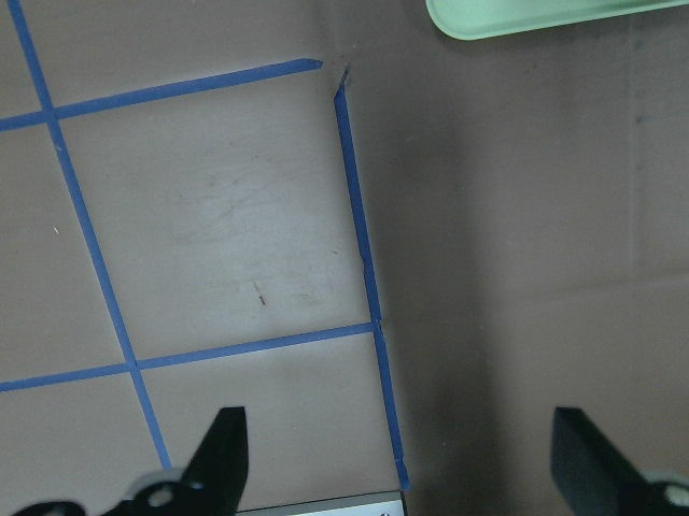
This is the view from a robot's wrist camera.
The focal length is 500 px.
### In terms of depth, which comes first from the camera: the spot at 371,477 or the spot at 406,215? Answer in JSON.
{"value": "spot at 406,215"}

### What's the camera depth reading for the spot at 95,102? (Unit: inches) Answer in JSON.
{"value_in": 16.3}

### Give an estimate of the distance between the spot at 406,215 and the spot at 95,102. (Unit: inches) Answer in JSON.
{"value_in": 10.9}

